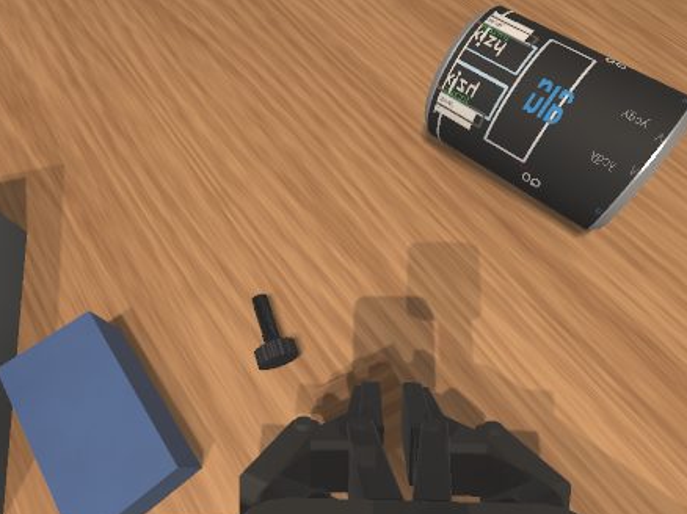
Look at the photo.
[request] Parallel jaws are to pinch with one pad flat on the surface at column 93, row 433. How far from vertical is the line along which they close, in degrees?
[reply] 0 degrees.
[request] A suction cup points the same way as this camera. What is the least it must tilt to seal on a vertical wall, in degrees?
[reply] 63 degrees.
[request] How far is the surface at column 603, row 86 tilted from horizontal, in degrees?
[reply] 11 degrees.
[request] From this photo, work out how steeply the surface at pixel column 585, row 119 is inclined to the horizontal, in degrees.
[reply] 36 degrees.
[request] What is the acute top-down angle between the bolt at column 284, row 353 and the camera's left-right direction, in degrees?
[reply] 69 degrees.
